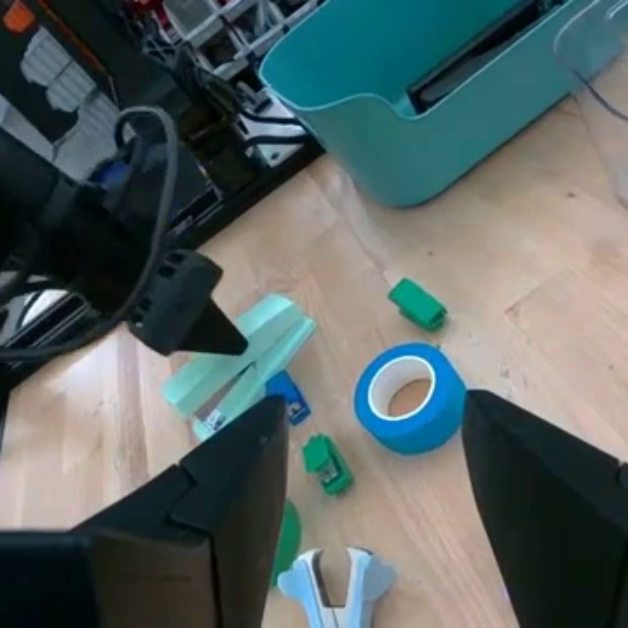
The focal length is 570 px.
Question: Can you tell whether the blue tape roll is broader than 26 mm? Reply YES or NO.
Answer: YES

